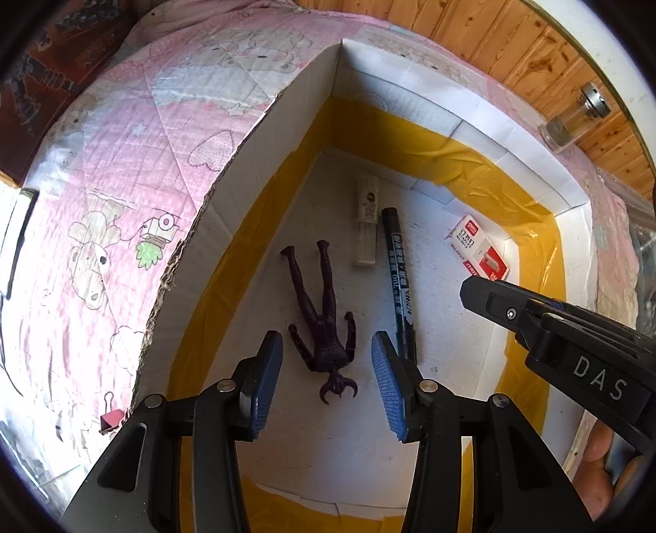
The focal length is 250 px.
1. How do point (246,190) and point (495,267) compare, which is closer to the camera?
Point (246,190)
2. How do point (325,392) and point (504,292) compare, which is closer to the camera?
Point (504,292)
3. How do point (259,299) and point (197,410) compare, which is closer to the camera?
Point (197,410)
